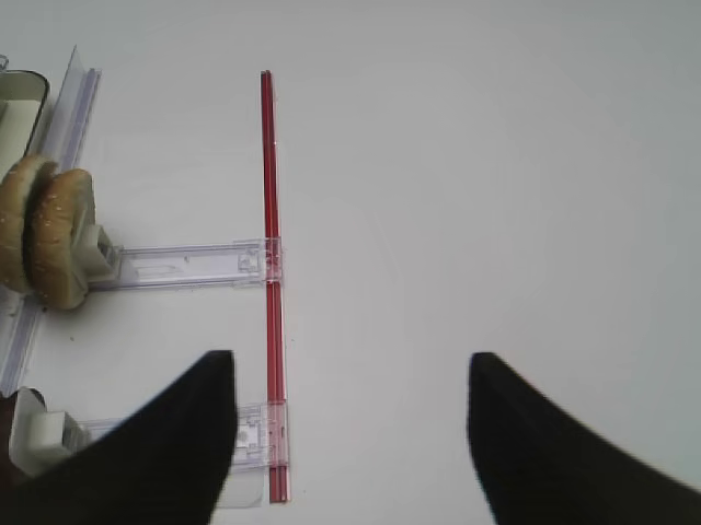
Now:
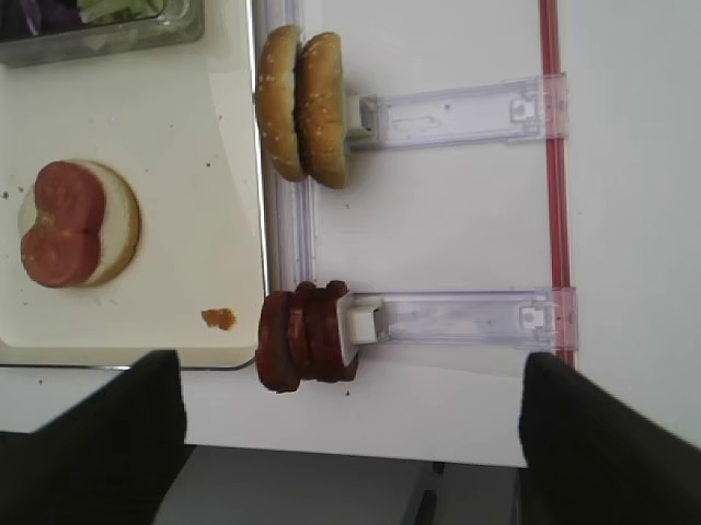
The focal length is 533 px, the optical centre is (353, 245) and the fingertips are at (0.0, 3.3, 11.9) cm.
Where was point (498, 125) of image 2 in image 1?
[228, 272]
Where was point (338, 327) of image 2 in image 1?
[12, 428]
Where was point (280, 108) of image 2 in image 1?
[14, 195]
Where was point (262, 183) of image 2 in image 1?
out of view
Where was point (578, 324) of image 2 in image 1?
[290, 438]
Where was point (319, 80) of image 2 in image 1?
[60, 188]
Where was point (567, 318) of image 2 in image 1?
[280, 432]
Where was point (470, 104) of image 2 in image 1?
[205, 257]
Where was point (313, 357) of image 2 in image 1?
out of view
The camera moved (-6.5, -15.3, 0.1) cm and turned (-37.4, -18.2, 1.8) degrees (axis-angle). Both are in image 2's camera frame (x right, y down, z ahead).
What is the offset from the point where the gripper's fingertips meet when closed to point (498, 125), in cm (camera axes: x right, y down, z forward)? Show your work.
Same point in image 1: (228, 272)
Lens distortion: small
Without the rotation = (228, 272) rotated by (37.4, 18.2, -1.8) degrees = (393, -118)
Parallax in y = -118 - 125 = -243 px
Pixels from centre = -118 - 245 = -363 px
Depth = (focal length * move down - pixels from centre * move ahead) / parallax = (533 * (-15.3) - (-363) * 0.1) / (-243) = (-8154.9 - (-36.3)) / (-243) = -8118.6 / (-243) = 33.4 cm
Right of the camera = (x - centre x) * depth / focal length = (498 - 353) * 33.4 / 533 = 9.1 cm
Down from the camera = (y - centre y) * depth / focal length = (125 - 245) * 33.4 / 533 = -7.5 cm
Offset = (right, down, depth) - fingertips = (9.1, -7.5, 33.4) - (0.0, 3.3, 11.9) = (9.1, -10.8, 21.5) cm
Would closing now pinch that exact spot? no
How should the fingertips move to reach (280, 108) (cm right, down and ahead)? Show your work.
Same point in image 1: (14, 195)
Lens distortion: small
Without the rotation = (14, 195) rotated by (37.4, 18.2, -1.8) degrees = (150, -190)
Parallax in y = -190 - 108 = -298 px
Pixels from centre = -190 - 245 = -435 px
Depth = (focal length * move down - pixels from centre * move ahead) / parallax = (533 * (-15.3) - (-435) * 0.1) / (-298) = (-8154.9 - (-43.5)) / (-298) = -8111.4 / (-298) = 27.2 cm
Right of the camera = (x - centre x) * depth / focal length = (280 - 353) * 27.2 / 533 = -3.7 cm
Down from the camera = (y - centre y) * depth / focal length = (108 - 245) * 27.2 / 533 = -7.0 cm
Offset = (right, down, depth) - fingertips = (-3.7, -7.0, 27.2) - (0.0, 3.3, 11.9) = (-3.7, -10.3, 15.3) cm
Would closing now pinch that exact spot? no
